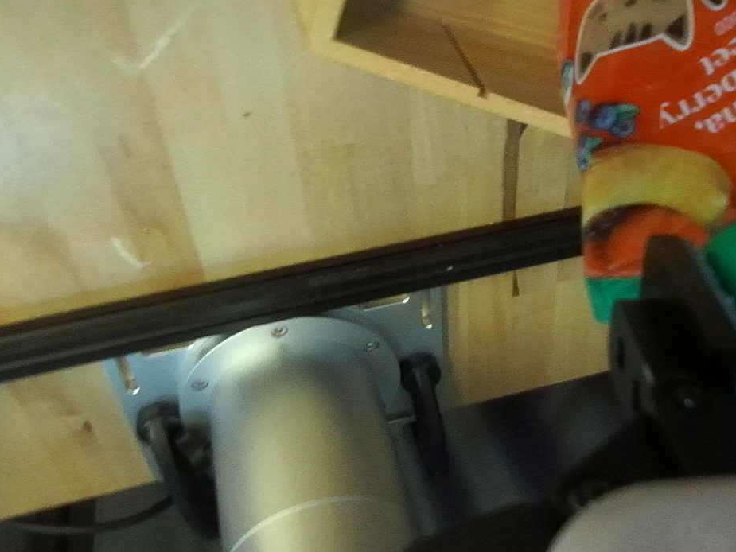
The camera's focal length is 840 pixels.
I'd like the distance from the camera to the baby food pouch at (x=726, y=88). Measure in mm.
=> I'd say 188 millimeters.
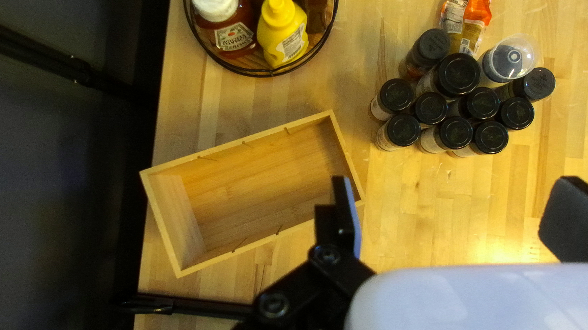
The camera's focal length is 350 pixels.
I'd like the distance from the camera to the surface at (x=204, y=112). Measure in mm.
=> I'd say 591 millimeters.
